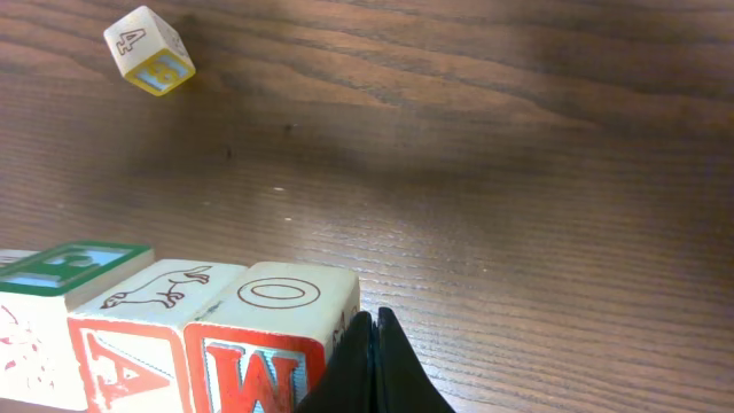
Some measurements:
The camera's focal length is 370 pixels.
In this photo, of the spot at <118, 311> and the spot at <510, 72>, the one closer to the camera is the spot at <118, 311>.
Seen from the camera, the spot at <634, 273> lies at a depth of 0.173 meters.
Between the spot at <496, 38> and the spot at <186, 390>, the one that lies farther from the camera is the spot at <496, 38>.
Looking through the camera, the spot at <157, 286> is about 0.092 meters away.
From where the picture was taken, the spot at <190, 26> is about 0.228 meters away.
